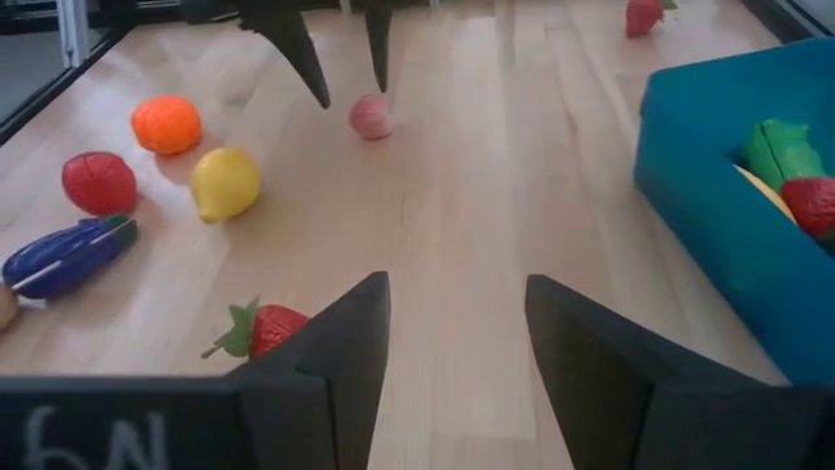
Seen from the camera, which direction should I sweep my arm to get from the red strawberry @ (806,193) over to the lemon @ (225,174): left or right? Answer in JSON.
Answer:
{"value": "left"}
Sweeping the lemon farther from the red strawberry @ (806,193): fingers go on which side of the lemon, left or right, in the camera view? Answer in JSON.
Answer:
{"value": "right"}
